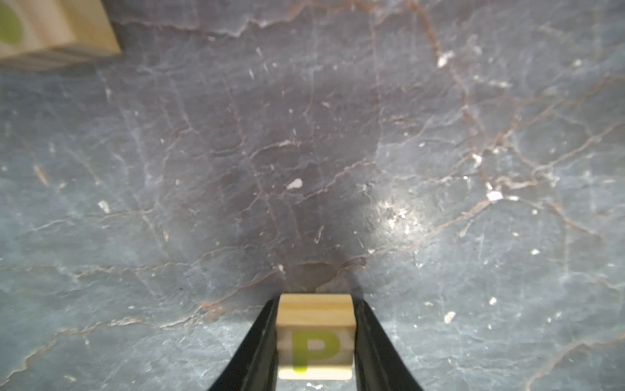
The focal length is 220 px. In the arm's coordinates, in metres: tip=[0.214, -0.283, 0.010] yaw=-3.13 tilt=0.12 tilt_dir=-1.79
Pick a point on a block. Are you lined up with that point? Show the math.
Block: at (315, 321)
Going straight down, the gripper lands at: (315, 313)
Gap right in the picture ≈ 0.000 m
Gap up in the picture ≈ 0.010 m (measured parallel to the ground, though from here the point appears below the landing spot)
Picture right, in the arm's axes = (cos(yaw), sin(yaw)) = (cos(-3.13), sin(-3.13)) = (-1.000, -0.012)
Picture up, in the arm's axes = (-sin(yaw), cos(yaw)) = (0.012, -1.000)
Move = gap right * picture right + gap up * picture up = 0.000 * (-1.000, -0.012) + 0.010 * (0.012, -1.000) = (0.000, -0.010) m
Goal = tip + move = (0.214, -0.283) + (0.000, -0.010) = (0.214, -0.293) m
Length of the move = sqrt(0.000^2 + (-0.010)^2) = 0.010 m
Lined up (within 0.02 m)? 0.010 < 0.02, so yes
